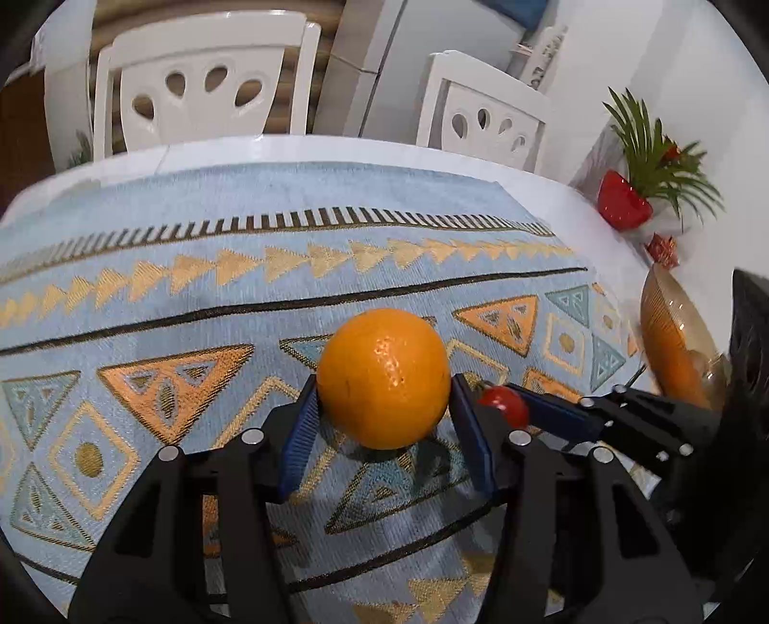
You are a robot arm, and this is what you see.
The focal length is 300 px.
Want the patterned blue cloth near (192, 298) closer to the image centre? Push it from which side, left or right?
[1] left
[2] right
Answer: [1] left
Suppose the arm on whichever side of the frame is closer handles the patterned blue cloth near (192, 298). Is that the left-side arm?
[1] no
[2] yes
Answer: [2] yes
